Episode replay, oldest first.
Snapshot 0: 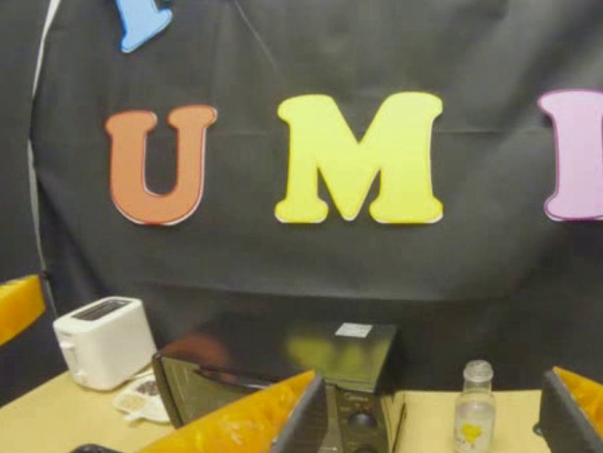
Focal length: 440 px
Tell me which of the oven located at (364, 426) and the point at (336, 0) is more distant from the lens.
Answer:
the point at (336, 0)
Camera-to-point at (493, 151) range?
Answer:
77.9 centimeters
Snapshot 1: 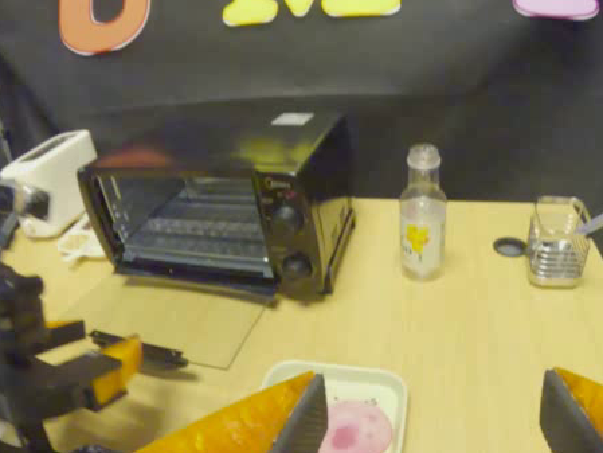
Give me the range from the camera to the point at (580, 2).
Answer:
55.2 centimeters
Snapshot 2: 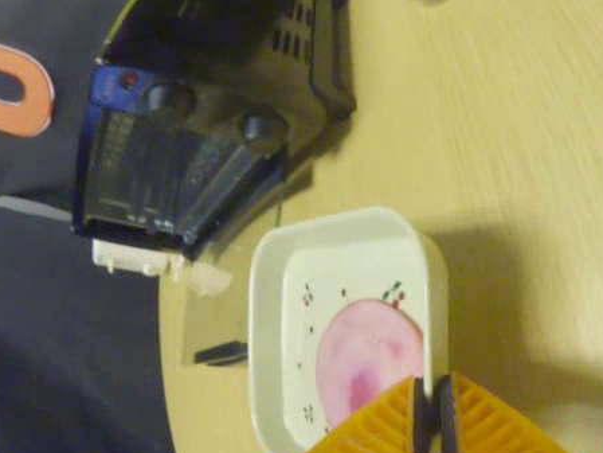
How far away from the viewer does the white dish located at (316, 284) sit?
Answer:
22.8 centimeters
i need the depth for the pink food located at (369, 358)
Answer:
17.6 centimeters
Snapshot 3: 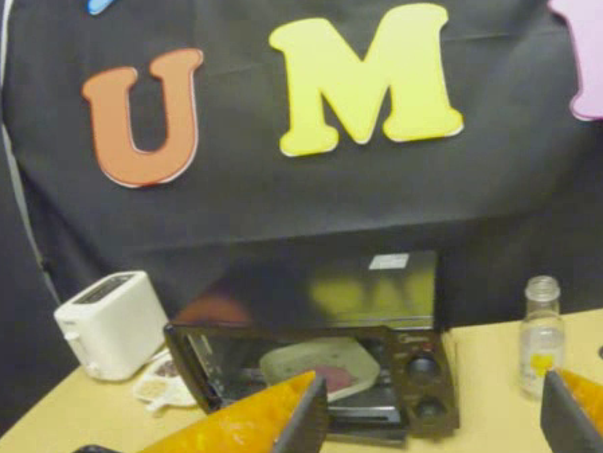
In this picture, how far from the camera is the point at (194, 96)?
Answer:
81.7 centimeters
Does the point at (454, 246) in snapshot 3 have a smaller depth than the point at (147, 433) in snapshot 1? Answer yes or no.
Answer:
no
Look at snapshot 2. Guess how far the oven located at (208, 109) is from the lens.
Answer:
28.4 centimeters
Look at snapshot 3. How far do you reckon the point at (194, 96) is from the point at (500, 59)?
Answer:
59.9 centimeters
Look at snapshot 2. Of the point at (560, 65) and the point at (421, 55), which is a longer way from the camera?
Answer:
the point at (421, 55)
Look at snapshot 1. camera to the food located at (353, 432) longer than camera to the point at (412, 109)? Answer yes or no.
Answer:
no
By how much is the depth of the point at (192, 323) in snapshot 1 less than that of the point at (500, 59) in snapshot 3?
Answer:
12.0 centimeters
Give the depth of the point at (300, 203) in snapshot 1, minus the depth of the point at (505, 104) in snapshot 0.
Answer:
-28.7 centimeters
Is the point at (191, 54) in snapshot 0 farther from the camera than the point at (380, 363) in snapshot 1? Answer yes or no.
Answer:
yes
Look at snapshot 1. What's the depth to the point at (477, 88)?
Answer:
70.7 centimeters
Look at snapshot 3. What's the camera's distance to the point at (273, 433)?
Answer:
11.2 centimeters
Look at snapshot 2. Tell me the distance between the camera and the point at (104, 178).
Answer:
40.0 centimeters
